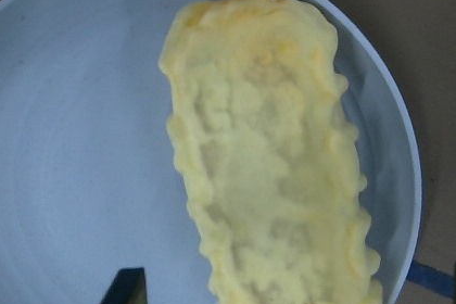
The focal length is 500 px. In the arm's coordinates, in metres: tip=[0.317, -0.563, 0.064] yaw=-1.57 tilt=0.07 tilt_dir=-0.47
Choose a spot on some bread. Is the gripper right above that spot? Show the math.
Bread: at (268, 180)
Spot straight below the gripper: (291, 255)
Offset right in the image ≈ -0.008 m
Offset up in the image ≈ 0.027 m
Image right, in the arm's axes = (cos(yaw), sin(yaw)) = (cos(-1.57), sin(-1.57)) = (0.001, -1.000)
Image up, in the arm's axes = (-sin(yaw), cos(yaw)) = (1.000, 0.001)
Move = offset right · image right + offset up · image up = -0.008 · (0.001, -1.000) + 0.027 · (1.000, 0.001) = (0.027, 0.008) m
New position = tip + move = (0.317, -0.563) + (0.027, 0.008) = (0.344, -0.555) m
Distance to move = √(0.027² + 0.008²) = 0.028 m
Lined up (within 0.02 m)? 0.028 ≥ 0.02, so no
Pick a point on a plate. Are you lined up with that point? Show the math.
Plate: at (29, 191)
Spot straight below the gripper: (291, 255)
Offset right in the image ≈ -0.109 m
Offset up in the image ≈ 0.015 m
Image right, in the arm's axes = (cos(yaw), sin(yaw)) = (cos(-1.57), sin(-1.57)) = (0.001, -1.000)
Image up, in the arm's axes = (-sin(yaw), cos(yaw)) = (1.000, 0.001)
Move = offset right · image right + offset up · image up = -0.109 · (0.001, -1.000) + 0.015 · (1.000, 0.001) = (0.015, 0.109) m
New position = tip + move = (0.317, -0.563) + (0.015, 0.109) = (0.332, -0.454) m
Distance to move = √(0.015² + 0.109²) = 0.110 m
Lined up (within 0.02 m)? 0.110 ≥ 0.02, so no
